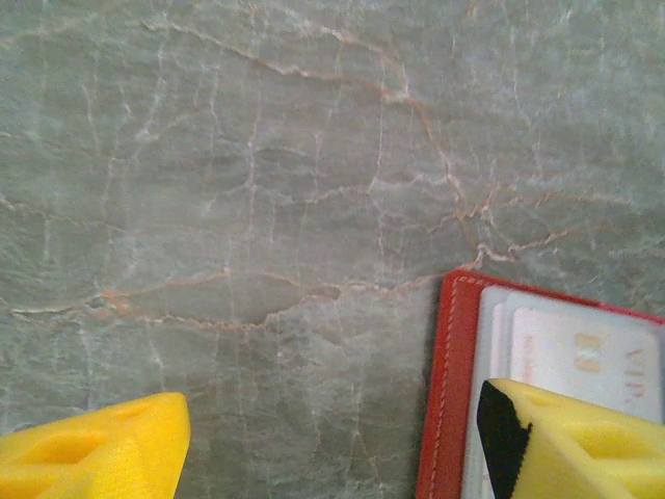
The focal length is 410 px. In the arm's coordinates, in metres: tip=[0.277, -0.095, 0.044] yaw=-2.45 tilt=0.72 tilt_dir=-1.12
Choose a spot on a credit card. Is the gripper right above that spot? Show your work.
Credit card: pixel (587, 348)
Spot straight below the gripper: (311, 389)
Error right in the picture: about 0.090 m
Error up in the picture: about 0.011 m
Picture right, in the arm's axes = (cos(yaw), sin(yaw)) = (cos(-2.45), sin(-2.45)) = (-0.770, -0.638)
Picture up, in the arm's axes = (-sin(yaw), cos(yaw)) = (0.638, -0.770)
Move = error right * picture right + error up * picture up = 0.090 * (-0.770, -0.638) + 0.011 * (0.638, -0.770) = (-0.062, -0.066) m
New position = tip + move = (0.277, -0.095) + (-0.062, -0.066) = (0.215, -0.161) m
Length of the move = sqrt((-0.062)^2 + (-0.066)^2) = 0.091 m
Lined up (within 0.02 m)? 0.091 >= 0.02, so no
